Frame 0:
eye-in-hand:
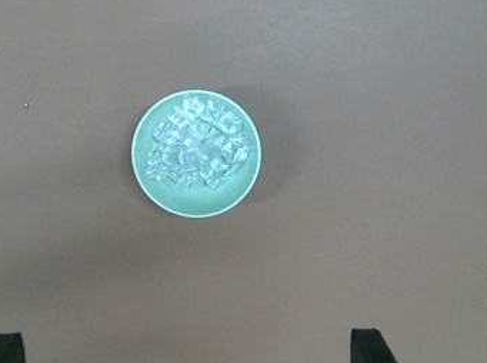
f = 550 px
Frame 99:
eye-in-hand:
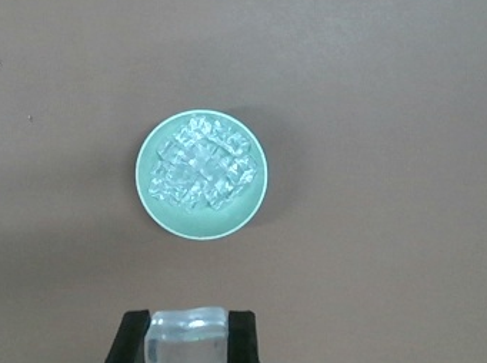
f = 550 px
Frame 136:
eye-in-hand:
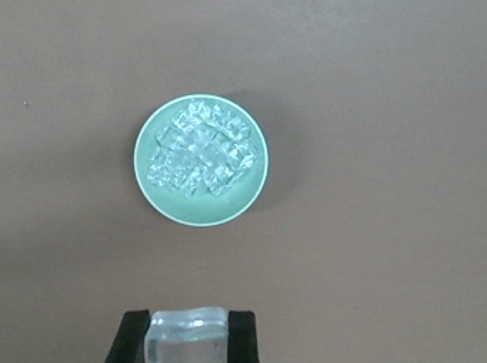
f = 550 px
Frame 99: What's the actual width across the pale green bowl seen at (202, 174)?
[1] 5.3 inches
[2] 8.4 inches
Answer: 1
